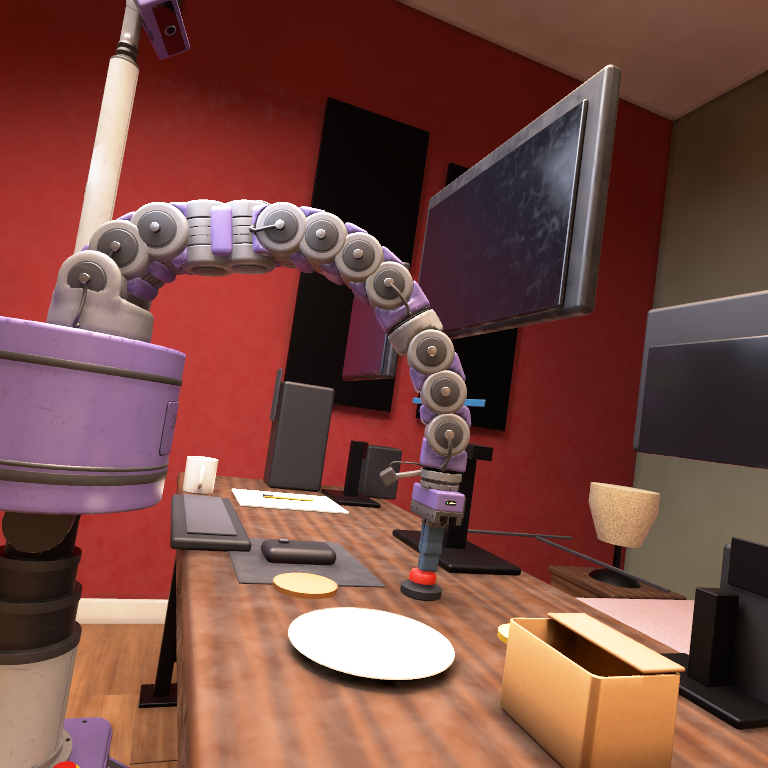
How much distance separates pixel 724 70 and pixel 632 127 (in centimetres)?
53.3

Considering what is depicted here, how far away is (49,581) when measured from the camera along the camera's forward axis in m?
0.854

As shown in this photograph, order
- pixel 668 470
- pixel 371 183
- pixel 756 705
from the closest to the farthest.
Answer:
pixel 756 705
pixel 371 183
pixel 668 470

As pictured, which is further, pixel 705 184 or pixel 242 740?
pixel 705 184

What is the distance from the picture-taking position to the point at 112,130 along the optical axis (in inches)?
41.03

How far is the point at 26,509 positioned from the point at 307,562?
0.440m

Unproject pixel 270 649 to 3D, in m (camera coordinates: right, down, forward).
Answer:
(-0.129, 0.301, 0.622)

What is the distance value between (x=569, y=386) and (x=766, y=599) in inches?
105.71

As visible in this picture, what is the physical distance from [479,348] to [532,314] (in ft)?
6.437

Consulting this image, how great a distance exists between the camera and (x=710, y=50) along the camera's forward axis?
2920mm

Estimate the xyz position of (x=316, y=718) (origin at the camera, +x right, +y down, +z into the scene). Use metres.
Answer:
(-0.061, 0.302, 0.496)

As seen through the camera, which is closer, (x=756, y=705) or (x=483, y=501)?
(x=756, y=705)

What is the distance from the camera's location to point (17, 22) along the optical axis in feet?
7.455

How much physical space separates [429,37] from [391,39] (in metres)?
0.228

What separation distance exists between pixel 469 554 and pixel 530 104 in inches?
113.95

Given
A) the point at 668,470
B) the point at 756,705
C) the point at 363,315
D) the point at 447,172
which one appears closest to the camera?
the point at 756,705

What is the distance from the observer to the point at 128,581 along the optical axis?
2.396 metres

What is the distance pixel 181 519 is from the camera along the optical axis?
1099mm

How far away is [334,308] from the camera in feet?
8.843

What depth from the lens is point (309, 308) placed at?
265.1cm

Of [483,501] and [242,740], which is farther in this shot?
[483,501]

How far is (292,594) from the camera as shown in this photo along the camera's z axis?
0.806 meters

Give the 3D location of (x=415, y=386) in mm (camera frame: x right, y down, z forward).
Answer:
(51, 4, 897)
